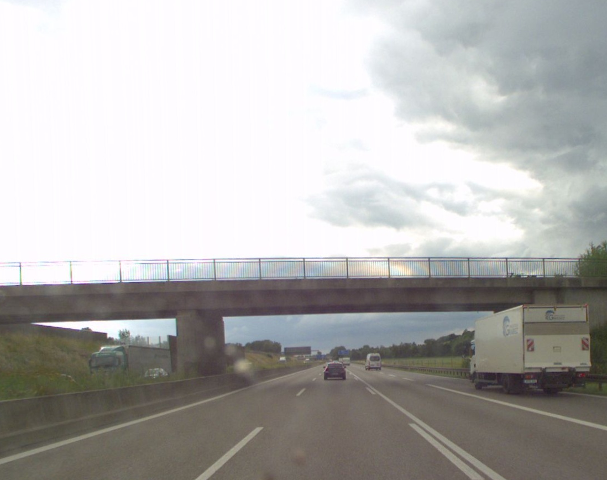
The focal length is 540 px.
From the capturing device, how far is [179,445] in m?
9.50

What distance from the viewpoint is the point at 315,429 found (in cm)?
1112

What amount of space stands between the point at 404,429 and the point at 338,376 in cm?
3040

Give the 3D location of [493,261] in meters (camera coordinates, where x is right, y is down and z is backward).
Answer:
(11.57, 1.34, -32.50)

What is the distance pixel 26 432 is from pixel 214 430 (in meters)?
3.73

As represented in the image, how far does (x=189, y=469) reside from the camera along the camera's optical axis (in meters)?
7.36

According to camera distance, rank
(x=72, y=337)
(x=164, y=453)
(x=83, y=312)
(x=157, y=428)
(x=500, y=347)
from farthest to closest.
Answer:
(x=72, y=337)
(x=83, y=312)
(x=500, y=347)
(x=157, y=428)
(x=164, y=453)

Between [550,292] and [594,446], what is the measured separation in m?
25.1

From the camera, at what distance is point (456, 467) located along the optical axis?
6.85 metres

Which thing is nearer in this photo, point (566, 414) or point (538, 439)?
point (538, 439)

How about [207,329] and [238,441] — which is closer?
[238,441]

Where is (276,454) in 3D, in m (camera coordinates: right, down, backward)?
(-0.44, 3.42, -8.26)

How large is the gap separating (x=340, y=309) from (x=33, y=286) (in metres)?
18.4

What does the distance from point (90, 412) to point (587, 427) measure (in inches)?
454

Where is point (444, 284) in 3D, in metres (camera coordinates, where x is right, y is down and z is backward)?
(8.38, 2.62, -31.57)

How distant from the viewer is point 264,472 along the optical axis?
6.84m

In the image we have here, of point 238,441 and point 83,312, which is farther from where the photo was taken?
point 83,312

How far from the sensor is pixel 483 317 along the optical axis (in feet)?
79.6

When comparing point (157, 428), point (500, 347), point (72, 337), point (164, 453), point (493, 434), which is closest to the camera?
point (164, 453)

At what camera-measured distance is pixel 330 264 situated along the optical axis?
3121cm

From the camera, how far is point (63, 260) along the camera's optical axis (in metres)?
27.8

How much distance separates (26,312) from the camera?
2952 cm

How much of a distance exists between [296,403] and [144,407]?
5.34 meters
